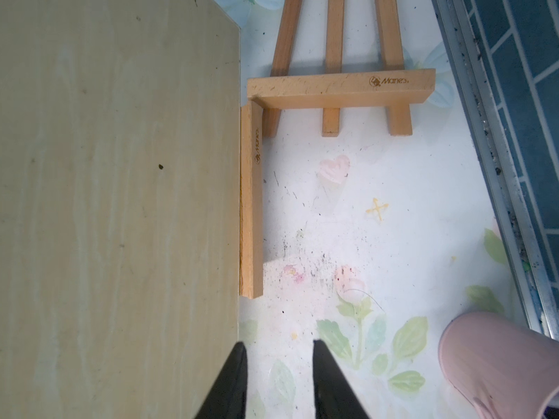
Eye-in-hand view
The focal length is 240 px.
The camera is separated from pixel (x=325, y=391) by 6.9 centimetres.
When pixel (x=547, y=210) and pixel (x=56, y=329) are compared by camera distance, the farther is pixel (x=547, y=210).
Seen from the camera, pixel (x=328, y=391) lies at a depth of 6.8 centimetres.
Seen from the camera, pixel (x=185, y=220) lies further off than pixel (x=8, y=249) by about 8.9 centimetres.
The distance separating pixel (x=56, y=329) and pixel (x=8, y=249) is roughly 4.5 centimetres.
Pixel (x=302, y=399) sits 27.8 centimetres from the camera.
Measured point to point, pixel (x=302, y=399) and pixel (x=325, y=391) are 26.5 centimetres apart.
